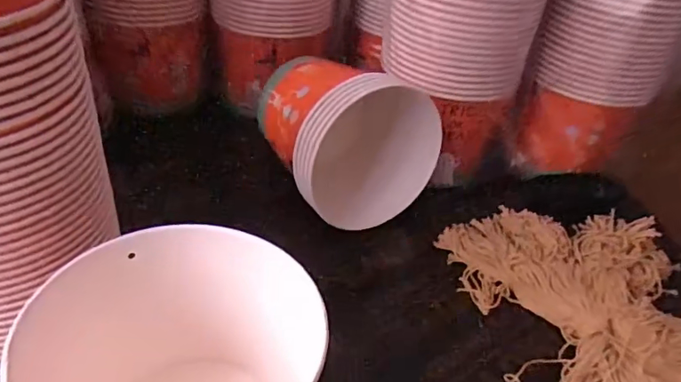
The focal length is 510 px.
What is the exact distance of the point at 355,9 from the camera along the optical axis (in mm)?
699

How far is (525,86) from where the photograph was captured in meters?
0.625

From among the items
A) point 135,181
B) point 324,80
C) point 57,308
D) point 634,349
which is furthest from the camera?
point 135,181

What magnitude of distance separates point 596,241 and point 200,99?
1.679ft

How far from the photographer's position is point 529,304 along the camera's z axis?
19.45 inches

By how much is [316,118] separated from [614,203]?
0.443 metres

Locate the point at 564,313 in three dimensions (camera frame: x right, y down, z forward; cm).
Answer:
(21.0, 11.5, 47.5)

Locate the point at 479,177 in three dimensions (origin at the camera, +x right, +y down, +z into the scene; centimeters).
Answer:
(17.3, -1.7, 62.9)

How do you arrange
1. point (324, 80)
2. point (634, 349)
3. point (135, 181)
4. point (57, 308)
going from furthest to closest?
point (135, 181) > point (324, 80) > point (634, 349) > point (57, 308)

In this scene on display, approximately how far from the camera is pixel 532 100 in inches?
24.84

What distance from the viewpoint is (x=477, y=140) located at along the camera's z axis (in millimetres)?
609

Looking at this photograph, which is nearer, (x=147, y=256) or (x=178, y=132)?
(x=147, y=256)

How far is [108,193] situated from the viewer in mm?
433

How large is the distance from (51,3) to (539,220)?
49.5 centimetres

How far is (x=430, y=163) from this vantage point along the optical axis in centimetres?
56.6

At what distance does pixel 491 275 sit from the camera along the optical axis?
20.29 inches

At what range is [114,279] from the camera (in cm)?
33.9

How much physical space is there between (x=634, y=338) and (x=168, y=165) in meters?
0.554

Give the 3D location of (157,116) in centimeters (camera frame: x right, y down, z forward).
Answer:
(-23.7, -9.6, 65.8)

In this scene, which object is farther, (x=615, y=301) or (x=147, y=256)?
(x=615, y=301)

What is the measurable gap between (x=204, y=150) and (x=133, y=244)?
1.169 feet

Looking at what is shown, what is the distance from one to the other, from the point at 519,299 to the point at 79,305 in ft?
1.269

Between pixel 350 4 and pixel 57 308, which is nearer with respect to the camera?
pixel 57 308
